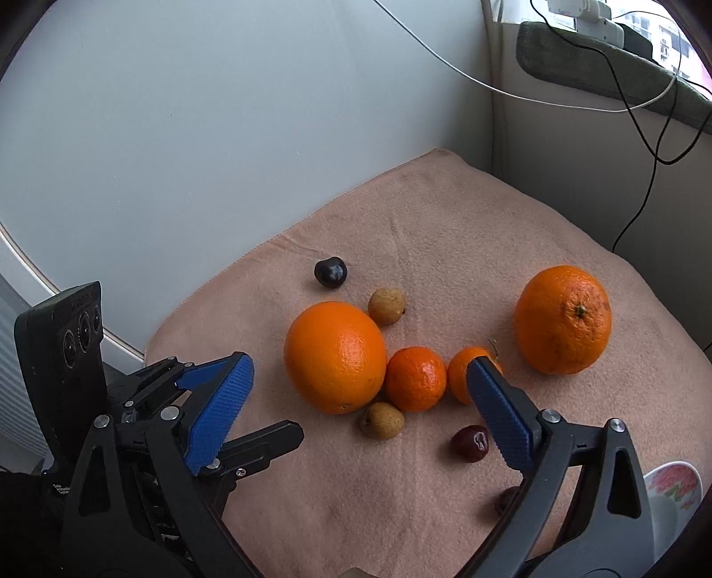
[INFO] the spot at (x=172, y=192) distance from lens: 19.5 cm
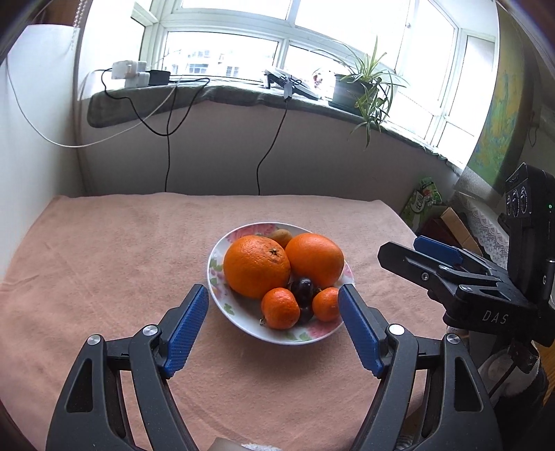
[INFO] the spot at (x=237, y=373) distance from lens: 16.8 cm
